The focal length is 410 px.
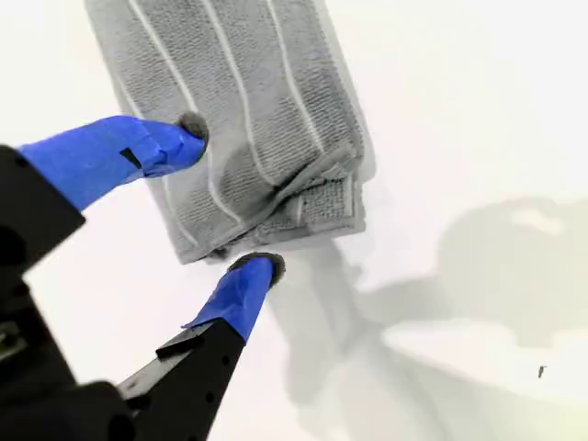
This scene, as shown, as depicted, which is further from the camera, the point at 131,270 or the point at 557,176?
the point at 131,270

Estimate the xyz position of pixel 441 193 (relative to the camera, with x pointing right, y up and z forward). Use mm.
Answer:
(58, 11, 166)

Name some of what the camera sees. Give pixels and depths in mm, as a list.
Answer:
- towel (249, 110): 165 mm

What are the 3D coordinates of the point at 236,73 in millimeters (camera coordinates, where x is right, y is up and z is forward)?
(-24, 57, 164)

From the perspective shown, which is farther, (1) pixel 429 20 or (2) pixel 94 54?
(2) pixel 94 54

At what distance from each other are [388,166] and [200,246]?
0.092 meters

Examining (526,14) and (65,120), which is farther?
(65,120)

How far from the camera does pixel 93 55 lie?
195 millimetres

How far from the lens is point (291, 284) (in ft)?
0.660

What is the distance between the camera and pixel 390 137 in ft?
0.546

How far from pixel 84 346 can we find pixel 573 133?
0.276 m

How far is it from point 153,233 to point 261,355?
0.276 feet

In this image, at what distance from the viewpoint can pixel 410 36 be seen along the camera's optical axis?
15.2 cm

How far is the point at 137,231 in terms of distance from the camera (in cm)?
21.1

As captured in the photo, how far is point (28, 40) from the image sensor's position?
0.668 ft

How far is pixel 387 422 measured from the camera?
0.689 feet

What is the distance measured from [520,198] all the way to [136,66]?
0.542 ft

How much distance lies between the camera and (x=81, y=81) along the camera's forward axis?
0.203 meters
